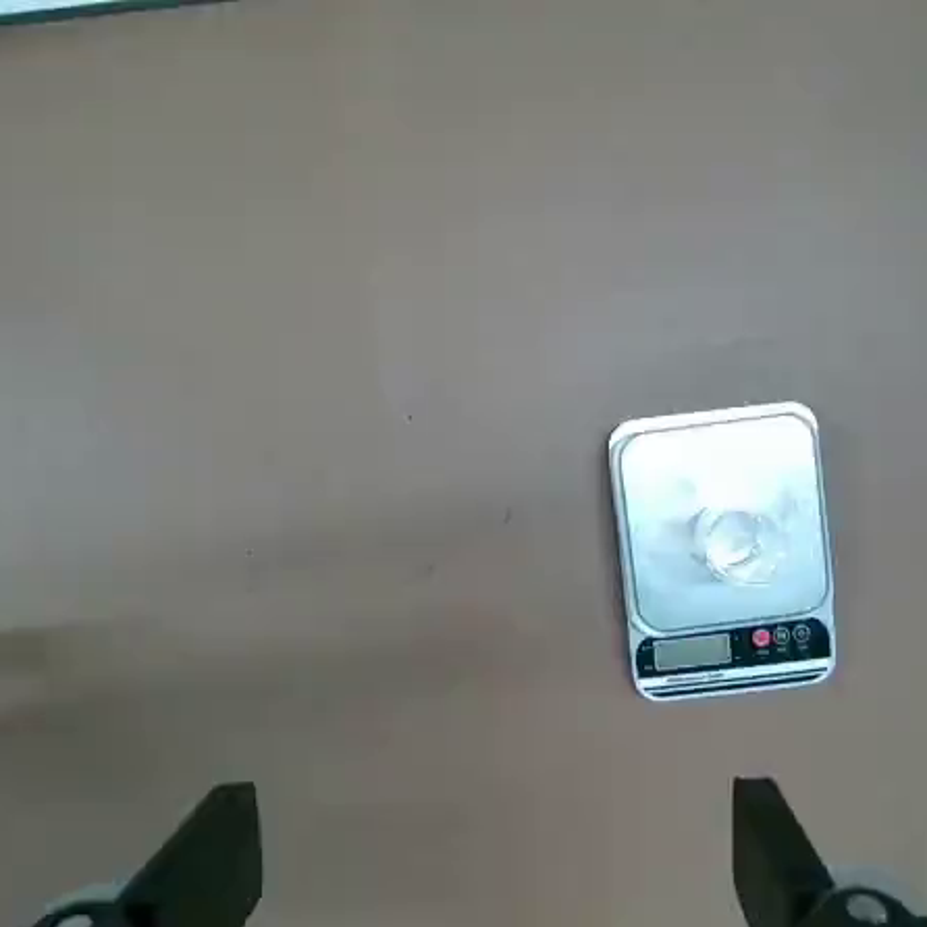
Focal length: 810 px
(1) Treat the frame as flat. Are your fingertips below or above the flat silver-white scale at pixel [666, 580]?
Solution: below
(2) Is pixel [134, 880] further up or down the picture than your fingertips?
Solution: down
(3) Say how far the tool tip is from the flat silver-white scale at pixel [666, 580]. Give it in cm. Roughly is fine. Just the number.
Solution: 42
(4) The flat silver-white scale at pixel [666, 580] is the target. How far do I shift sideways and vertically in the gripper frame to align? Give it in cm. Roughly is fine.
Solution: right by 9 and down by 5
